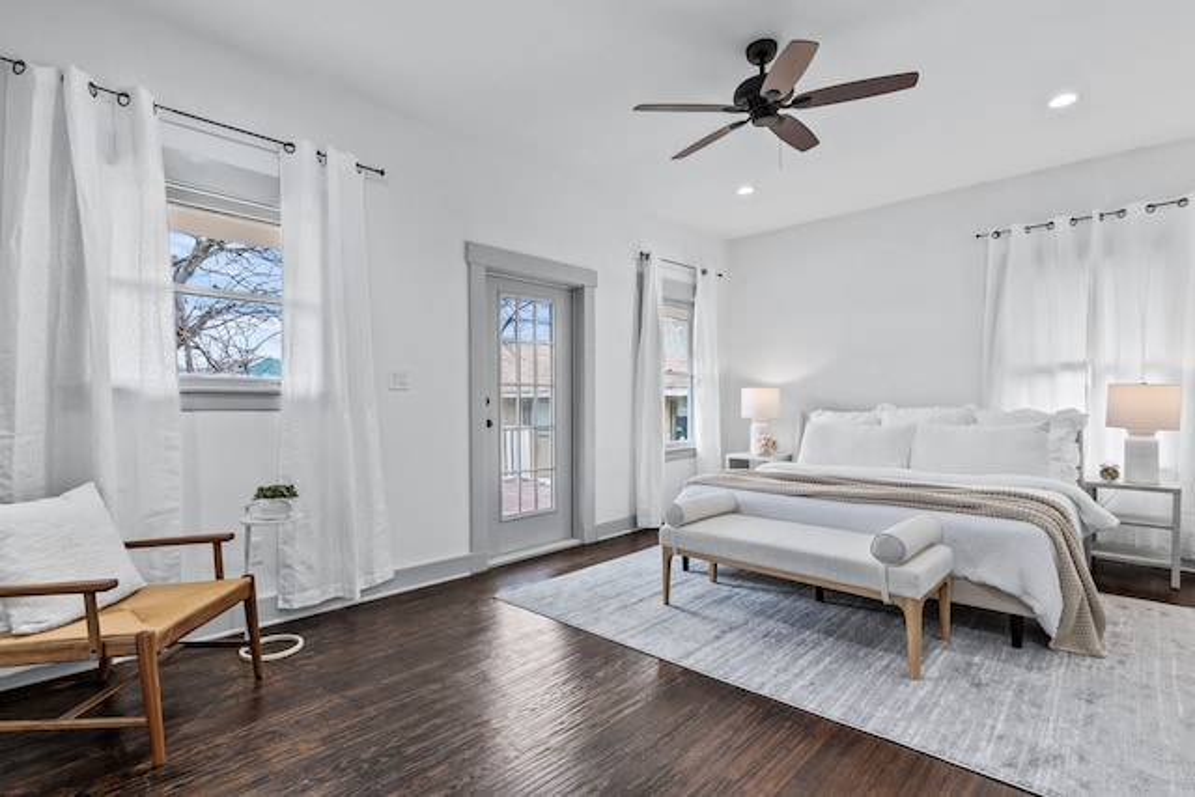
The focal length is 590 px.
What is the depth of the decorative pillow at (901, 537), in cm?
243.4
